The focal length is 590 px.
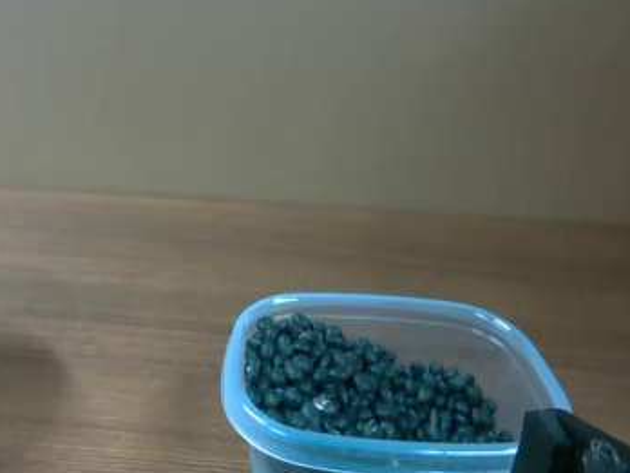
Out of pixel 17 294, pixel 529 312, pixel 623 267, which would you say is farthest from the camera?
pixel 623 267

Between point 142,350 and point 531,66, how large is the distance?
457mm

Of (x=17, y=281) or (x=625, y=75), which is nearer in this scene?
(x=17, y=281)

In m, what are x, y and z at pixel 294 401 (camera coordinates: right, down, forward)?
(-0.010, 0.075, 0.269)

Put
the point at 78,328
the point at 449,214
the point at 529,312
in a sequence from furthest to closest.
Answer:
the point at 449,214 → the point at 529,312 → the point at 78,328

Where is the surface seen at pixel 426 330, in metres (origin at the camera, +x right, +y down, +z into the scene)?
(0.062, 0.054, 0.347)

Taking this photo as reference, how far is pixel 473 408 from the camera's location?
0.335 m

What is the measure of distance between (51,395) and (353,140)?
0.390 metres

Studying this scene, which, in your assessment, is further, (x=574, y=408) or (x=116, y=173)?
(x=116, y=173)

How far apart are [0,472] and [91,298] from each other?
0.546ft

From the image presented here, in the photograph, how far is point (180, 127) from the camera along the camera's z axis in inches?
23.48

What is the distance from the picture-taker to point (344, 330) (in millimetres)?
343

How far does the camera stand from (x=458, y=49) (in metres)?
0.582

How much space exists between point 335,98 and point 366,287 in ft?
0.667

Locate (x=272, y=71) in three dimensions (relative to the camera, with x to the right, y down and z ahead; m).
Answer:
(-0.043, -0.164, 0.578)

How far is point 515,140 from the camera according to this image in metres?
0.630

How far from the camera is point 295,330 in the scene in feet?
1.050

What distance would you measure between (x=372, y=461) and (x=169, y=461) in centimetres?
12.7

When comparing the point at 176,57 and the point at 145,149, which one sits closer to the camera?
the point at 176,57

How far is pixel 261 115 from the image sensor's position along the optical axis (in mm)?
597

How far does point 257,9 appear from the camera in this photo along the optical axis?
0.550 metres

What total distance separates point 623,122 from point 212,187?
1.405ft

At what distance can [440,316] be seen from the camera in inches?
13.60
